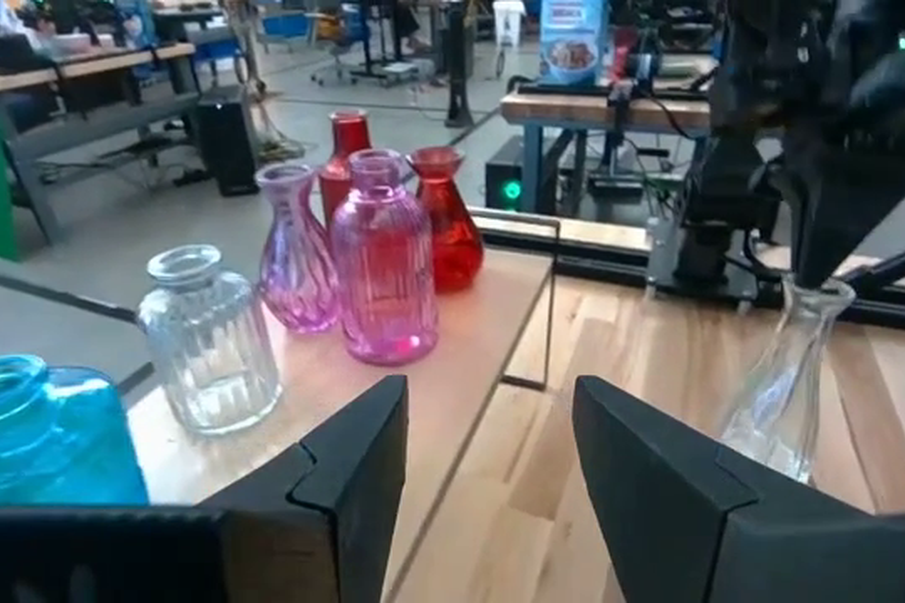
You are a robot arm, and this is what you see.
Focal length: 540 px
For someone facing the lens head-on, which arm, right or left, could reach the ribbed pink vase located at (299,277) without crossing their body? Return JSON. Answer: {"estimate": "right"}
The arm nudges the ribbed pink vase located at (299,277) directly toward the red vase located at (436,159). In which image direction does the ribbed pink vase located at (299,277) move, left or right? Return JSON. Answer: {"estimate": "right"}
A lid slides in horizontally and hides the red vase located at (436,159) only after hiding the blue vase located at (27,443). From which side of the image does it enter: right or left? Return JSON. Answer: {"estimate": "left"}
